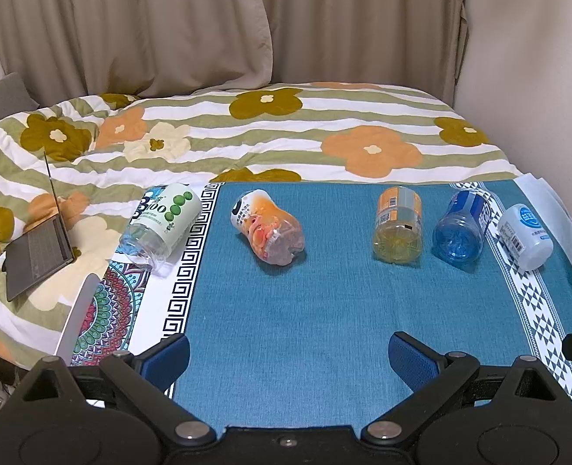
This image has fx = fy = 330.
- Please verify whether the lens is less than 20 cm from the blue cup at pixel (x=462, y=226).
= no
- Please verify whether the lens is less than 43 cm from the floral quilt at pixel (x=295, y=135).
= no
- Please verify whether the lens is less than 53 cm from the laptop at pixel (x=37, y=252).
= no
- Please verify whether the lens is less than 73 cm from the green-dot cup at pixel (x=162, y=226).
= yes
